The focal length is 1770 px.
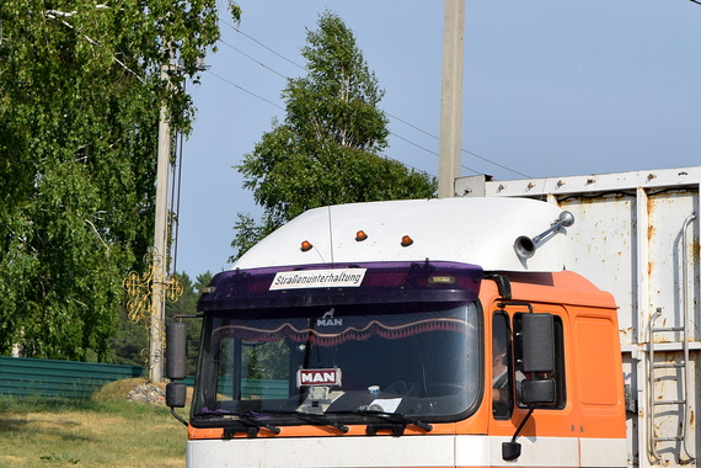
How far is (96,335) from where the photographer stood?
2100 inches

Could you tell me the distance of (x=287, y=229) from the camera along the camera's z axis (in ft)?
40.1

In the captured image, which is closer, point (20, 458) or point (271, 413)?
point (271, 413)

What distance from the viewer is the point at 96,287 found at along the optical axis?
50561 mm

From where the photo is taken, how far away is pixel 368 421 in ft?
35.3

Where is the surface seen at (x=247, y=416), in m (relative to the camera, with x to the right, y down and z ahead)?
(-0.65, 1.16, 11.25)

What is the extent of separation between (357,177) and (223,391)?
54.4m

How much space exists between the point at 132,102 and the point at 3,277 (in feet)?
22.4

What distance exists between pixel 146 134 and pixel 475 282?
47353 millimetres

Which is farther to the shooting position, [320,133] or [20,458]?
[320,133]

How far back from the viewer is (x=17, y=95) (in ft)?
88.5

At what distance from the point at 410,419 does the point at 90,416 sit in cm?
2644

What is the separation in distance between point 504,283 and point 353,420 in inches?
49.9

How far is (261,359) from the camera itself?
37.4 ft

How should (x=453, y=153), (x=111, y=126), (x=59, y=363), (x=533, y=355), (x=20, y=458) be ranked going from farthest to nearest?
(x=111, y=126) → (x=59, y=363) → (x=20, y=458) → (x=453, y=153) → (x=533, y=355)

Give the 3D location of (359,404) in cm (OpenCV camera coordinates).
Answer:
(6, 105, 1088)

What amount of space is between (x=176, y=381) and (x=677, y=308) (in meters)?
3.66

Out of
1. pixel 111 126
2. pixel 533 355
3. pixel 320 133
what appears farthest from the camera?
pixel 320 133

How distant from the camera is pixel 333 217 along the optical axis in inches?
477

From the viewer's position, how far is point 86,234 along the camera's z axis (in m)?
50.7

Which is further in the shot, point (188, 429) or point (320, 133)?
point (320, 133)

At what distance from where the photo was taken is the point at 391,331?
11.0m

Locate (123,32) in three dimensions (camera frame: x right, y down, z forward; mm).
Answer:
(-3363, -2978, 26624)
